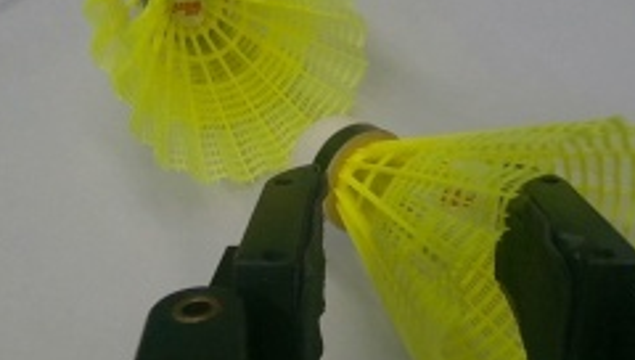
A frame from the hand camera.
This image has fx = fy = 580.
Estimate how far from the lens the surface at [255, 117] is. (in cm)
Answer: 17.5 centimetres, roughly.
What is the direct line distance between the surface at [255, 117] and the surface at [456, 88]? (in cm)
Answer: Around 6.1 centimetres.
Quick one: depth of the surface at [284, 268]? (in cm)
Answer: Close to 7.3 centimetres.
